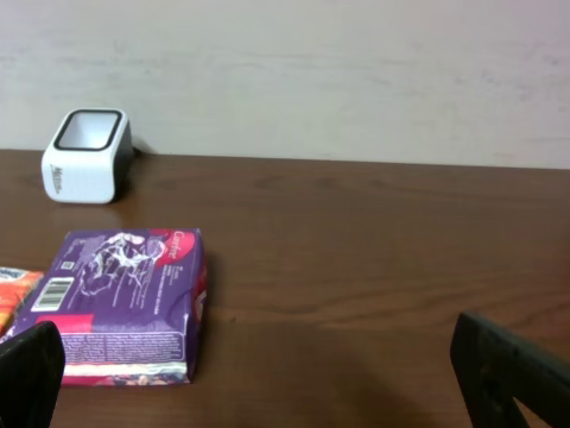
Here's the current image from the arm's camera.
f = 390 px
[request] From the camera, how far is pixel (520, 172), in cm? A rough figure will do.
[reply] 62 cm from the camera.
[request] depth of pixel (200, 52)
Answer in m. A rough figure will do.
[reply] Maybe 0.52 m.
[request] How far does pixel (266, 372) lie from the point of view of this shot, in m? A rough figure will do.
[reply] That's 0.28 m.
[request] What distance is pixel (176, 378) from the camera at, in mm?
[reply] Depth: 254 mm.
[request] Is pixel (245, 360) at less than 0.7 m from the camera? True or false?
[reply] True.
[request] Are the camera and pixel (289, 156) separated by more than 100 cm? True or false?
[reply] False.
